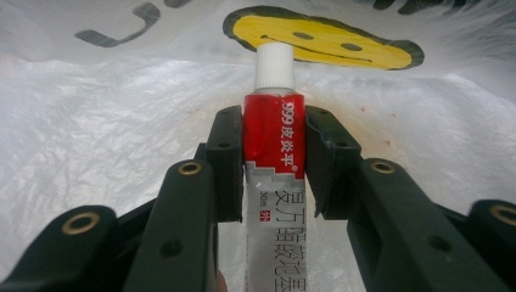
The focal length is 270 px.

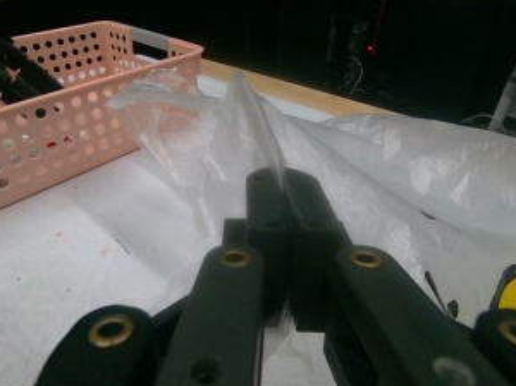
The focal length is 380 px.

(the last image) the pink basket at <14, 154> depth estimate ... 29 centimeters.
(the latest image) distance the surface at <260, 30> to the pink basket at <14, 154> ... 128 centimeters.
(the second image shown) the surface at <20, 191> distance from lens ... 30 centimeters.
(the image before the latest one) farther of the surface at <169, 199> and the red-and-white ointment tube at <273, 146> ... The red-and-white ointment tube at <273, 146>.
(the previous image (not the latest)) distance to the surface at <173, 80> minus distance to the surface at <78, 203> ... 8 centimeters.
